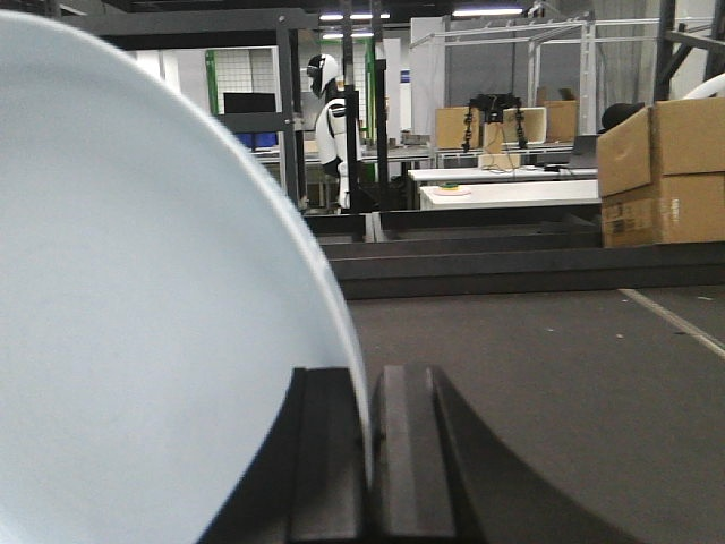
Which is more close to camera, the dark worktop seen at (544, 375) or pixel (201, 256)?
Pixel (201, 256)
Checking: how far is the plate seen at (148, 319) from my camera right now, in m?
0.150 meters
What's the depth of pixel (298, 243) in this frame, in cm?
11.8 centimeters
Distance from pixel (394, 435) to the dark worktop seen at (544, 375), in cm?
72.0 centimeters
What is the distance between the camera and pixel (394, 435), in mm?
90 millimeters
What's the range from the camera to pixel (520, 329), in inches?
36.0 inches
